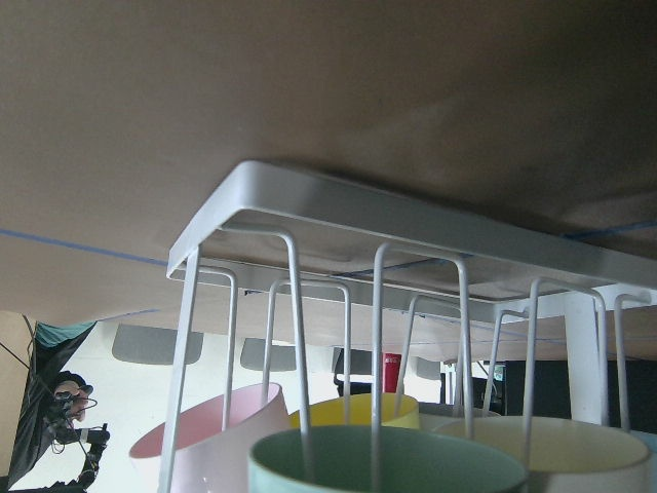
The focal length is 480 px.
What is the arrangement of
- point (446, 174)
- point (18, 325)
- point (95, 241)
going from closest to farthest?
point (446, 174)
point (95, 241)
point (18, 325)

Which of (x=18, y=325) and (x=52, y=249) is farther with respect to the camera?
(x=18, y=325)

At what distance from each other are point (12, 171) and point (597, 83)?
166 mm

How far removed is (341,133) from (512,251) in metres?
0.090

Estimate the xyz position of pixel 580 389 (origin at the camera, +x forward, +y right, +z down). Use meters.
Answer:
(0.274, 0.144, 0.081)

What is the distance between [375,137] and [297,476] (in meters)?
0.110

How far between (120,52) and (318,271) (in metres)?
0.189

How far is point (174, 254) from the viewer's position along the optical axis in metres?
0.224

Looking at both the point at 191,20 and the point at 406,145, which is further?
the point at 406,145

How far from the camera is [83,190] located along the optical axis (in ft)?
0.548

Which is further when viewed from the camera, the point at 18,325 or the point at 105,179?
the point at 18,325

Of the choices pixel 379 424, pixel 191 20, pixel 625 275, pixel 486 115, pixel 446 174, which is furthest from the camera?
pixel 625 275

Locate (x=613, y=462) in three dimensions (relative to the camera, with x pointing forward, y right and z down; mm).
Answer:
(180, 108, 81)

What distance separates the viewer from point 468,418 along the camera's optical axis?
18.6 centimetres

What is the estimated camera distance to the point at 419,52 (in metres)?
0.089

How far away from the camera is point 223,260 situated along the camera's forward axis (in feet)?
0.840

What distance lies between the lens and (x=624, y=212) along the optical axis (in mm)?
161

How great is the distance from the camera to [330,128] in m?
0.117

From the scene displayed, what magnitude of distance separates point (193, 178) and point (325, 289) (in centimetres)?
13.9

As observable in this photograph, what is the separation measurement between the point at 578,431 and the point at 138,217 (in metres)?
0.203

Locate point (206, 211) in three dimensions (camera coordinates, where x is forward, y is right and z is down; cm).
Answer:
(16.7, -4.3, -1.3)

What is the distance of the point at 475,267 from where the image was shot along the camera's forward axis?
24.6 cm

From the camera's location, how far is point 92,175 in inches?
6.00
